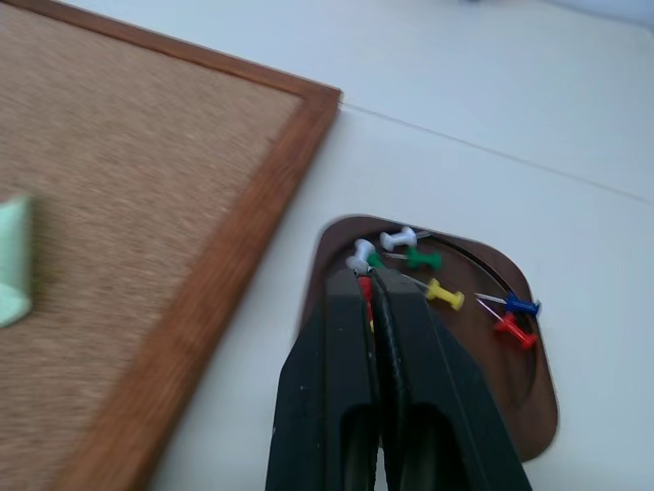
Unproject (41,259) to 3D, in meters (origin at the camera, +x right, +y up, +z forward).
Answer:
(-0.095, -0.005, 0.134)

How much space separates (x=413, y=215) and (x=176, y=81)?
0.486ft

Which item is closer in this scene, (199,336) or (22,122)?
(199,336)

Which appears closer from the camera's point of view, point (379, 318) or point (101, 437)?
point (379, 318)

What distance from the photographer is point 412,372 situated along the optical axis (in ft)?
0.204

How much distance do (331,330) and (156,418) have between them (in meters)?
0.068

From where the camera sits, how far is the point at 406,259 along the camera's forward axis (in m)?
0.183

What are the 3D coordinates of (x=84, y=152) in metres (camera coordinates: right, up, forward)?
(-0.102, 0.040, 0.170)

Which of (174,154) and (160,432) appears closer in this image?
(160,432)

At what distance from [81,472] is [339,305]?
80 millimetres

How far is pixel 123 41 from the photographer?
9.31 inches

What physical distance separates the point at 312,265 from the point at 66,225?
0.310 ft

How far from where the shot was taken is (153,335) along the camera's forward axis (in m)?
0.123

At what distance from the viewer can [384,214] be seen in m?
0.204

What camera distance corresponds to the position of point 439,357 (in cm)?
6.5

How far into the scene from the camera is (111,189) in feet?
0.524

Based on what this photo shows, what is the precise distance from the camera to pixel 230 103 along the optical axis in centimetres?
21.4

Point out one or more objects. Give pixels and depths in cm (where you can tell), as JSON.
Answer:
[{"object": "tray", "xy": [535, 393], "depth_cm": 15.1}, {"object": "red pushpin", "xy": [365, 291]}]
